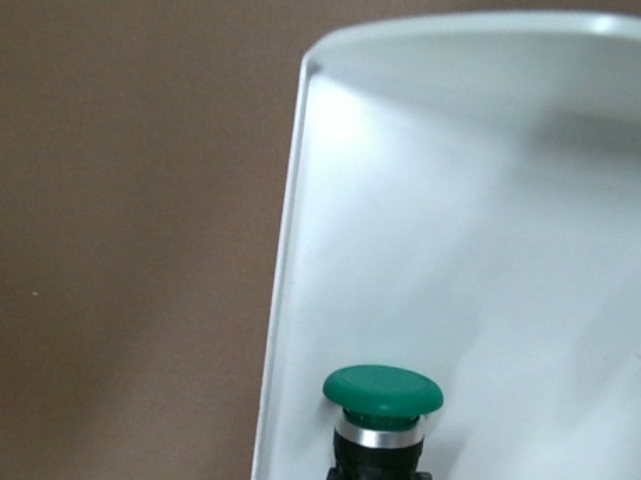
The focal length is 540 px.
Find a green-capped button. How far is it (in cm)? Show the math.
Pixel: (380, 397)
Edges: (328, 397), (443, 397)
Apparent span = 443 - 328 = 115 px
Actual span ≈ 3.6 cm
Depth = focal length * actual span / apparent span = 540 * 3.6 / 115 = 16.9 cm
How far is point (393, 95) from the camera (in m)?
0.18
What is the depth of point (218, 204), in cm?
26.0
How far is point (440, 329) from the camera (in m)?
0.19
